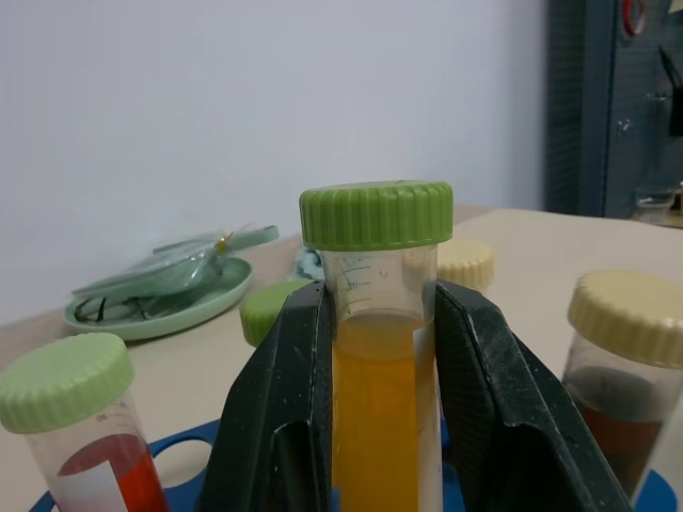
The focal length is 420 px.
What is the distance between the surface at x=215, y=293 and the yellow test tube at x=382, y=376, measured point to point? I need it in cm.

40.2 cm.

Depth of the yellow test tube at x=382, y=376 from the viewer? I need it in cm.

8.9 cm.

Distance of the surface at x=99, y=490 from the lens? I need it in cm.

12.7 cm.

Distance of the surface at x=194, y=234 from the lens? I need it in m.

0.602 m.

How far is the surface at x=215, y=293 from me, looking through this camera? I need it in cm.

46.2 cm.

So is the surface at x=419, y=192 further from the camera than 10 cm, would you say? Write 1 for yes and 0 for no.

0

